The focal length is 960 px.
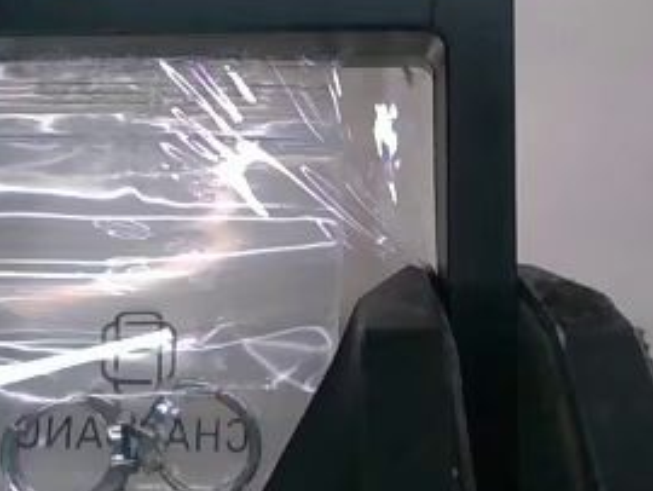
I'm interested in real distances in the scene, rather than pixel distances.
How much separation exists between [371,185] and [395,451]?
0.040 metres

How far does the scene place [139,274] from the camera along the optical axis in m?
0.099

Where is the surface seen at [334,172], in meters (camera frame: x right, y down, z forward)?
(0.001, -0.007, 0.098)

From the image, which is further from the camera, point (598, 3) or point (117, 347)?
point (598, 3)

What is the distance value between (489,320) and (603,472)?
28 mm

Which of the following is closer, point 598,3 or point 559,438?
point 559,438

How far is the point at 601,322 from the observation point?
7.9cm

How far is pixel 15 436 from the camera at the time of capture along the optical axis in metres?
0.099

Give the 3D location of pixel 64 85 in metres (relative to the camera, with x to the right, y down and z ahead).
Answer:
(-0.027, -0.017, 0.100)

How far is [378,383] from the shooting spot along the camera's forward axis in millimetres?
69

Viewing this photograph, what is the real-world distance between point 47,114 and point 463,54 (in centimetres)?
4.3

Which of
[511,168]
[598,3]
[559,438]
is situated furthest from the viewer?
[598,3]

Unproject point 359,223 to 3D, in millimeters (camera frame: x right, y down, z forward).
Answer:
(3, -2, 97)

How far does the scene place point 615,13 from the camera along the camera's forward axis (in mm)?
174

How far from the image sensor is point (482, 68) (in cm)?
9.2

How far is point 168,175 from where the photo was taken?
9.9cm

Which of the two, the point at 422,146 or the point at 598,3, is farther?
the point at 598,3

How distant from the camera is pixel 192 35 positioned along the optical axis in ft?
0.305

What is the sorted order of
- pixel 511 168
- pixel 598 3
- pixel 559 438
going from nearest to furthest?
pixel 559 438 → pixel 511 168 → pixel 598 3

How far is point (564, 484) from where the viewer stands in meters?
0.068

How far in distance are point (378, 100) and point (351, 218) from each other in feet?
0.041

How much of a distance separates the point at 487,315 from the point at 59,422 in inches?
1.76

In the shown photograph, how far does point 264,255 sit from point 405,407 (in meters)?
0.036
